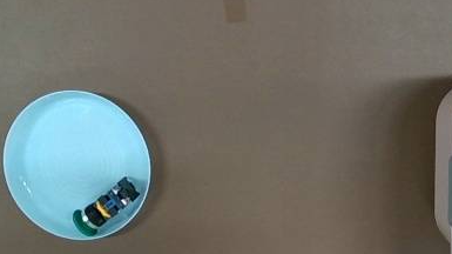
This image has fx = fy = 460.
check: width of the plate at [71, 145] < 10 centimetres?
no
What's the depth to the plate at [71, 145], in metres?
That's 0.565 metres.
